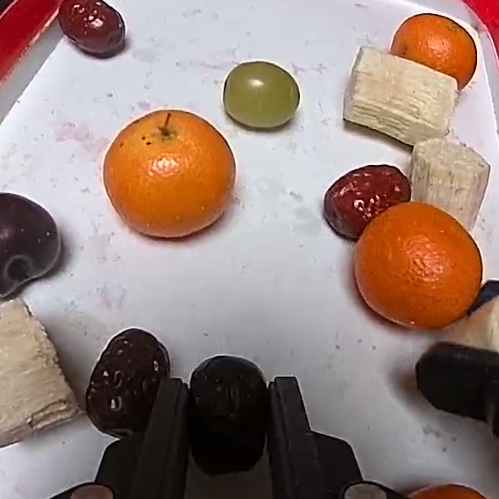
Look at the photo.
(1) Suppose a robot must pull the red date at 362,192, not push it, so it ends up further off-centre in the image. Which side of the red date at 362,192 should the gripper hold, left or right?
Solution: Right.
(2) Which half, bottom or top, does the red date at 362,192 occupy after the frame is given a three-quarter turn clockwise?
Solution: Top.
